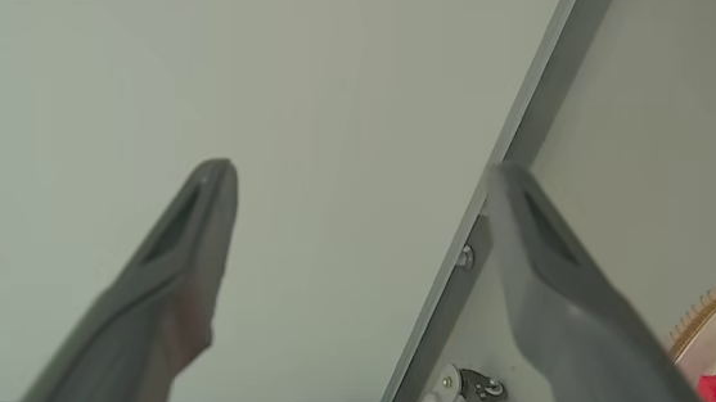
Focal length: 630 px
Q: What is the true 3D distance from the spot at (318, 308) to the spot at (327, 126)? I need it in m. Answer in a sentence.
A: The distance of the spot at (318, 308) from the spot at (327, 126) is about 0.292 m.
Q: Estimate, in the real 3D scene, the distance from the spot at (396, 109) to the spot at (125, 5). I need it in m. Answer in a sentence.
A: The 3D distance between the spot at (396, 109) and the spot at (125, 5) comes to 0.319 m.
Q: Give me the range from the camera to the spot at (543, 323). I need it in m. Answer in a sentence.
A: By my estimate, the spot at (543, 323) is 0.085 m from the camera.
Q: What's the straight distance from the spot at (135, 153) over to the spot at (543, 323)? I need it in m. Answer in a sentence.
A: The straight-line distance between the spot at (135, 153) and the spot at (543, 323) is 0.678 m.
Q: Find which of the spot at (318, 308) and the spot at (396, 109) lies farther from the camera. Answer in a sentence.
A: Ranking the spot at (318, 308) and the spot at (396, 109) by depth, the farther comes out as the spot at (318, 308).
